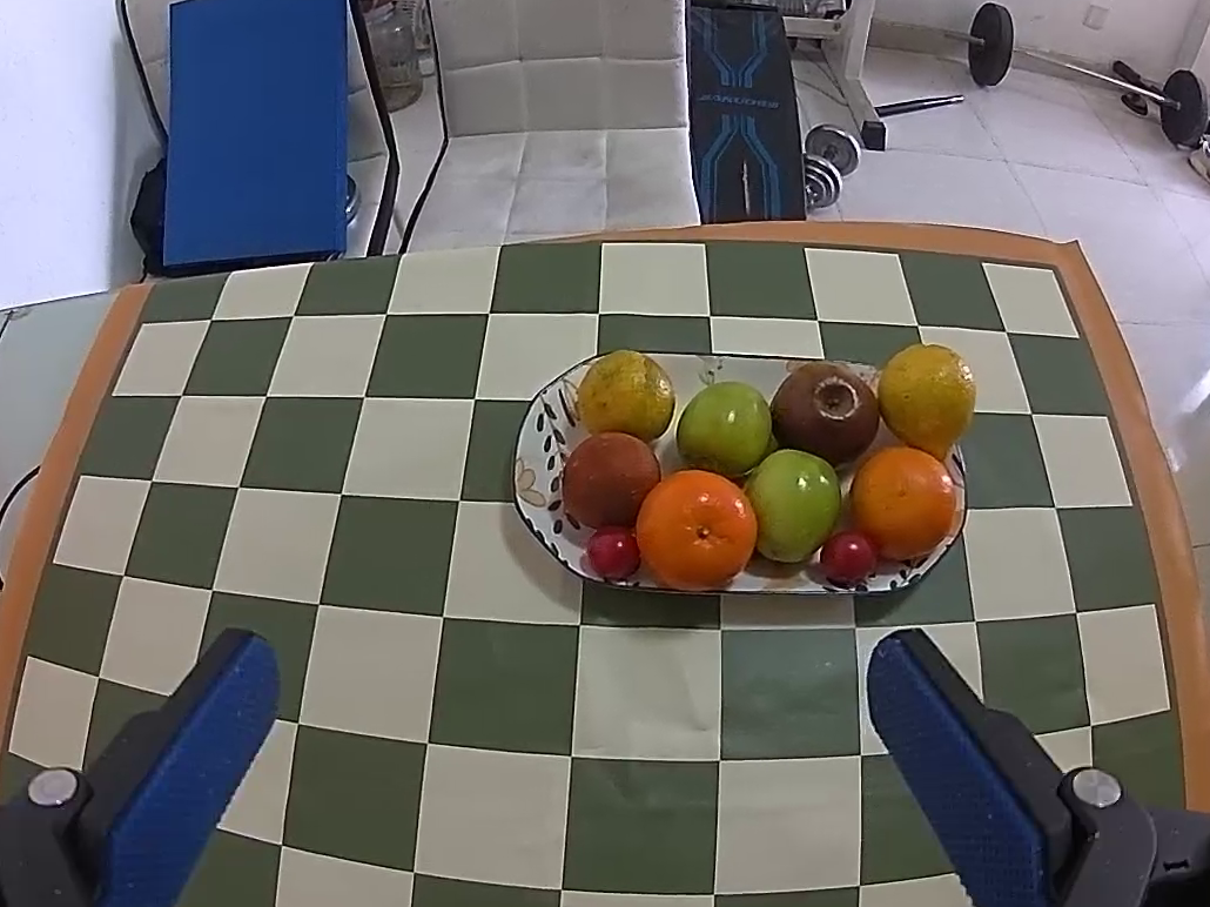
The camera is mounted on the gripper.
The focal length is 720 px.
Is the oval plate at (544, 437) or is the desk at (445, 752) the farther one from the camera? oval plate
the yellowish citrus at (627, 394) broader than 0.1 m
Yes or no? no
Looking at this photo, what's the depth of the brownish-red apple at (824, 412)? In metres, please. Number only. 0.398
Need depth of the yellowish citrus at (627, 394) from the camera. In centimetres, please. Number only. 41.3
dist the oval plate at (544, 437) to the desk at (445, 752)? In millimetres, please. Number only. 200
